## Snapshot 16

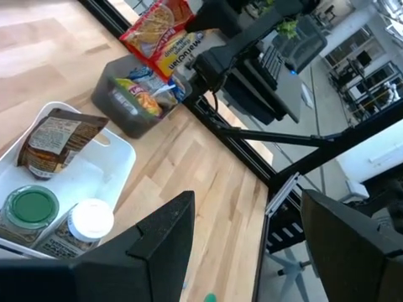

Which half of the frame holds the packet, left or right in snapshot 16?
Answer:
left
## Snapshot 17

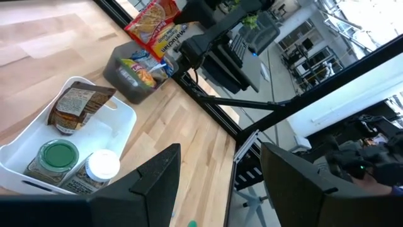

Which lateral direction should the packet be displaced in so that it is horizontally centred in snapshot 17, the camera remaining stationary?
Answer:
right
